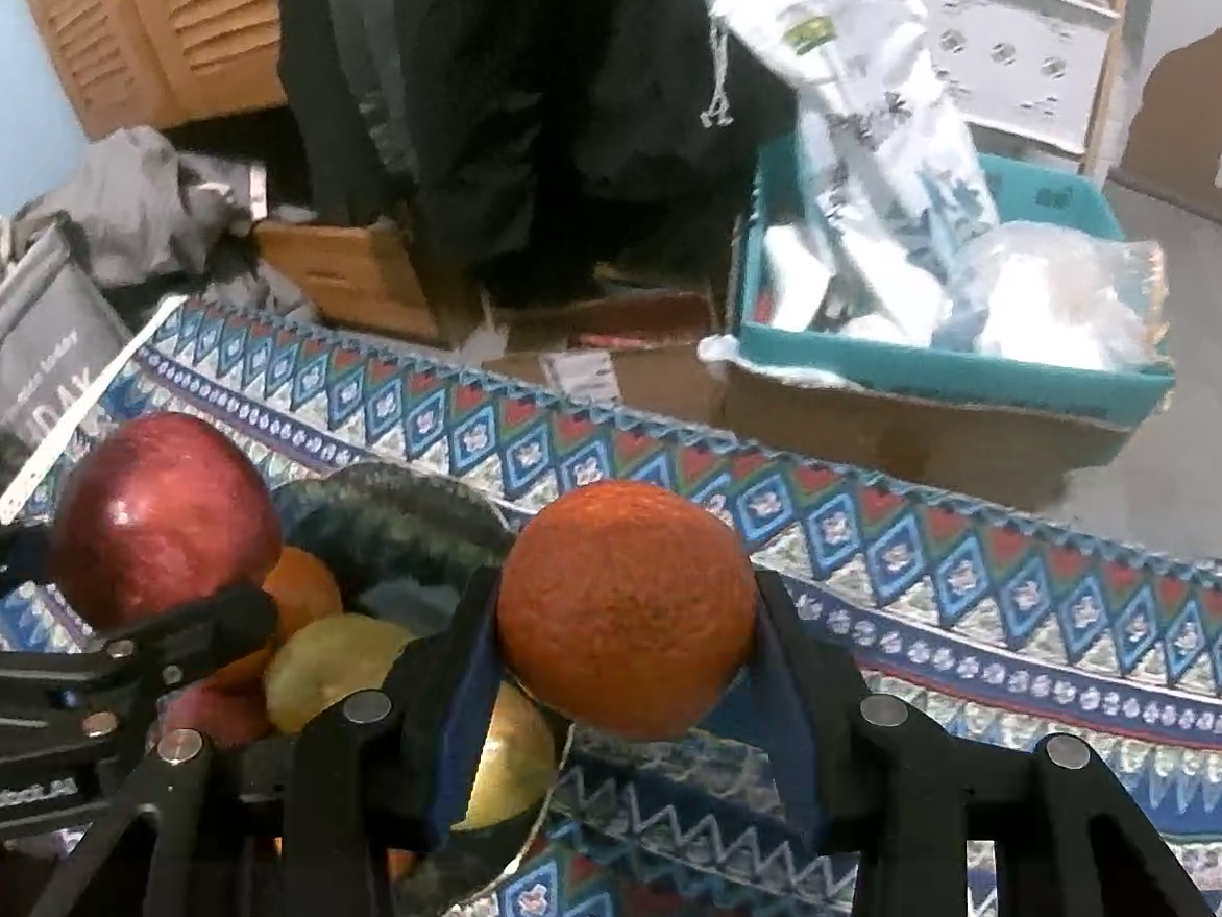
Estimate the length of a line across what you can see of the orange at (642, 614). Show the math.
True span ≈ 4.2 cm
Edges: (507, 557), (745, 659)
Span in pixels = √((745 - 507)² + (659 - 557)²) = 259 px
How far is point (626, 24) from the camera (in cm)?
46.9
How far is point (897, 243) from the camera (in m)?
0.45
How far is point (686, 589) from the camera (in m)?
0.09
